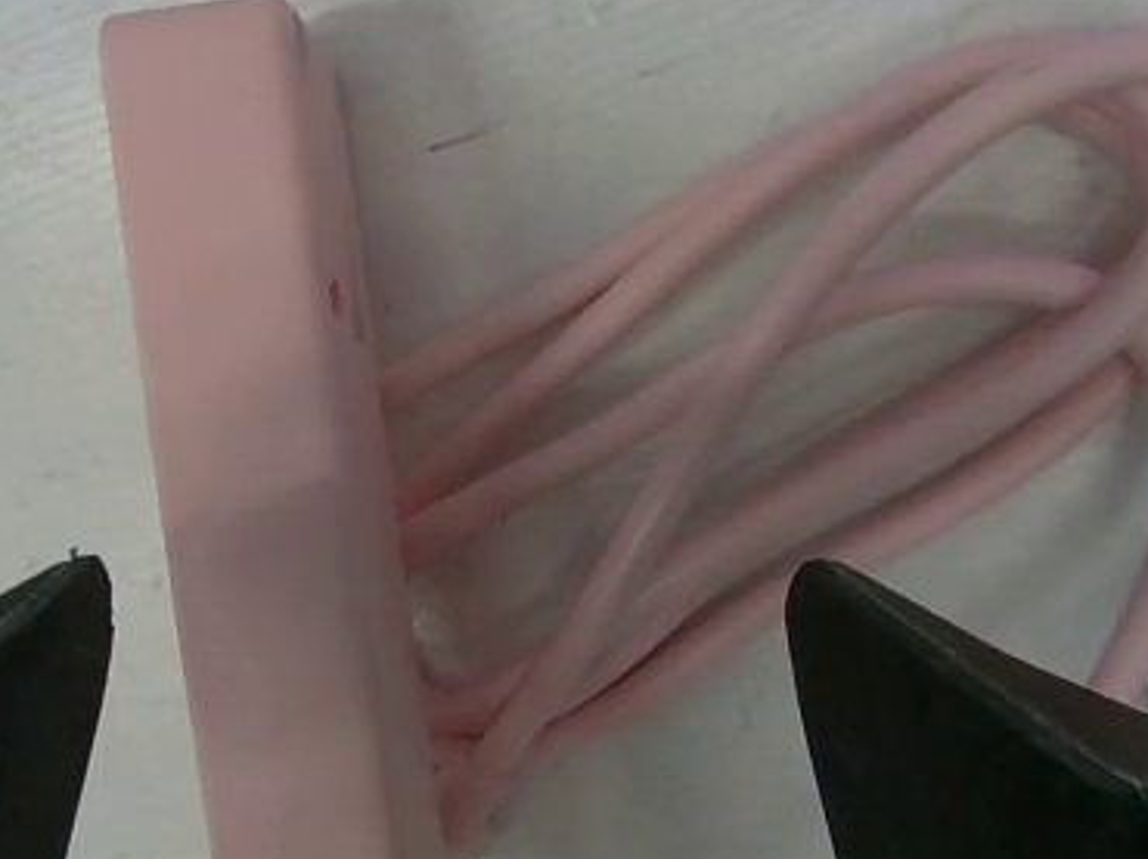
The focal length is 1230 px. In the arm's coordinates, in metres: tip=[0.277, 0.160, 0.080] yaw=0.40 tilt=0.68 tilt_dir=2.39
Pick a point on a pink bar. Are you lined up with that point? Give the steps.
Pink bar: pixel (237, 203)
Going straight down, the gripper lands at: (576, 450)
Gap right in the image: about -0.034 m
Gap up in the image: about 0.045 m
Image right, in the arm's axes = (cos(yaw), sin(yaw)) = (cos(0.40), sin(0.40)) = (0.921, 0.389)
Image up, in the arm's axes = (-sin(yaw), cos(yaw)) = (-0.389, 0.921)
Move = gap right * image right + gap up * image up = -0.034 * (0.921, 0.389) + 0.045 * (-0.389, 0.921) = (-0.049, 0.028) m
Goal = tip + move = (0.277, 0.160) + (-0.049, 0.028) = (0.228, 0.188) m
Distance to move = sqrt((-0.049)^2 + 0.028^2) = 0.056 m
Lined up (within 0.02 m)? 0.056 >= 0.02, so no
